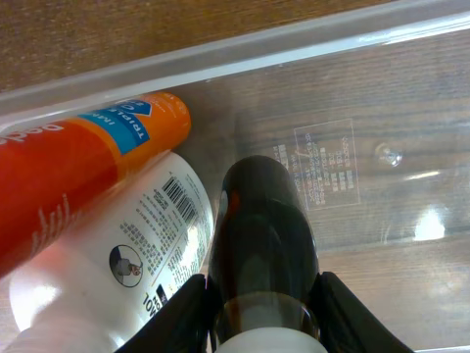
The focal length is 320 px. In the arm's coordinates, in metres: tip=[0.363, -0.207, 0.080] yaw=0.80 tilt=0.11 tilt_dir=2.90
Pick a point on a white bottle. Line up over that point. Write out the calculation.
White bottle: pixel (85, 300)
Going straight down, the gripper lands at: (274, 181)
Error right in the picture ≈ -0.048 m
Error up in the picture ≈ 0.002 m
Picture right, in the arm's axes = (cos(yaw), sin(yaw)) = (cos(0.80), sin(0.80)) = (0.697, 0.717)
Picture up, in the arm's axes = (-sin(yaw), cos(yaw)) = (-0.717, 0.697)
Move = error right × picture right + error up × picture up = -0.048 × (0.697, 0.717) + 0.002 × (-0.717, 0.697) = (-0.035, -0.033) m
New position = tip + move = (0.363, -0.207) + (-0.035, -0.033) = (0.328, -0.240) m
Length of the move = √((-0.035)² + (-0.033)²) = 0.048 m
Lined up already (within 0.02 m)? 0.048 ≥ 0.02, so no
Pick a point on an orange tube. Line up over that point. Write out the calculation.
Orange tube: pixel (31, 175)
Going straight down, the gripper lands at: (274, 181)
Error right in the picture ≈ -0.047 m
Error up in the picture ≈ 0.042 m
Picture right, in the arm's axes = (cos(yaw), sin(yaw)) = (cos(0.80), sin(0.80)) = (0.697, 0.717)
Picture up, in the arm's axes = (-sin(yaw), cos(yaw)) = (-0.717, 0.697)
Move = error right × picture right + error up × picture up = -0.047 × (0.697, 0.717) + 0.042 × (-0.717, 0.697) = (-0.063, -0.004) m
New position = tip + move = (0.363, -0.207) + (-0.063, -0.004) = (0.300, -0.211) m
Length of the move = √((-0.063)² + (-0.004)²) = 0.063 m
Lined up already (within 0.02 m)? 0.063 ≥ 0.02, so no
